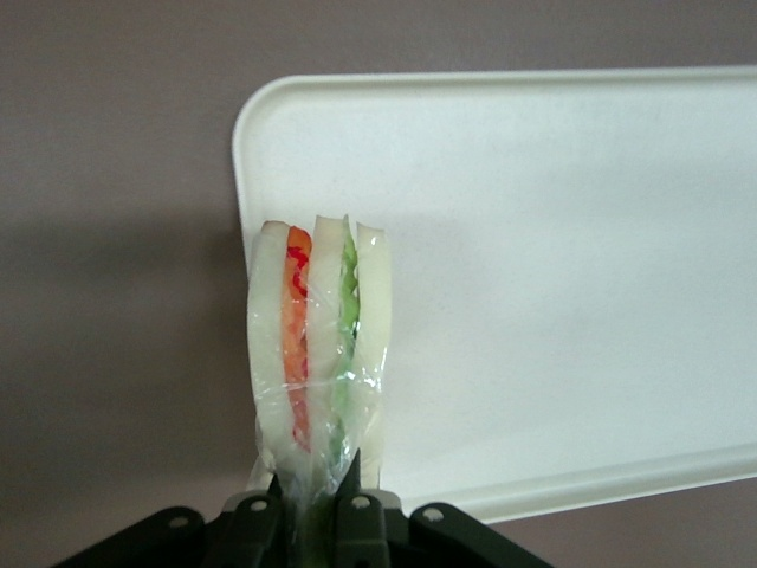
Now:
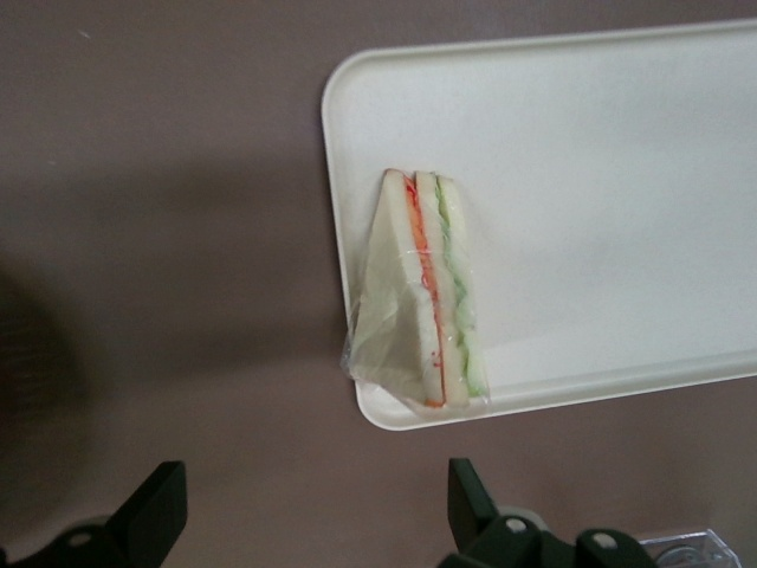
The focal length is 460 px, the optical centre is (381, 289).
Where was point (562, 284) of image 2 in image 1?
[535, 365]
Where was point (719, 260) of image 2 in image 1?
[716, 338]
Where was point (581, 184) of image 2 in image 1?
[555, 245]
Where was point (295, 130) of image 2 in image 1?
[200, 170]
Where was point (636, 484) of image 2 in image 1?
out of view
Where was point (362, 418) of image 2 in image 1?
hidden
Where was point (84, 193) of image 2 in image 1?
out of view
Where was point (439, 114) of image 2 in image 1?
[383, 157]
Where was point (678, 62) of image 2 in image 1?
[661, 110]
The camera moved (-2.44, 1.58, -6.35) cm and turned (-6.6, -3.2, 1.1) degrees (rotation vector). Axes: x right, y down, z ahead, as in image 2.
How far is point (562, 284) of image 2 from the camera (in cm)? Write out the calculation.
Match in image 1: (535, 365)
Lens distortion: small
Without the rotation = (535, 365) rotated by (6.6, 3.2, -1.1) degrees = (563, 309)
Shift in y = 309 - 284 = 25 px
Pixels from centre = 309 - 289 = 20 px
Depth = (focal length * move down - pixels from centre * move ahead) / shift = (460 * 1.58 - 20 * (-6.35)) / 25 = (726.8 - (-127)) / 25 = 853.8 / 25 = 34.2 cm
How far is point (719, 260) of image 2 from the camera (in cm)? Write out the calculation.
Match in image 1: (716, 338)
Lens distortion: small
Without the rotation = (716, 338) rotated by (6.6, 3.2, -1.1) degrees = (756, 279)
Shift in x = 756 - 719 = 37 px
Pixels from centre = 756 - 381 = 375 px
Depth = (focal length * move right - pixels from centre * move ahead) / shift = (460 * (-2.44) - 375 * (-6.35)) / 37 = (-1122.4 - (-2381.25)) / 37 = 1258.85 / 37 = 34.0 cm
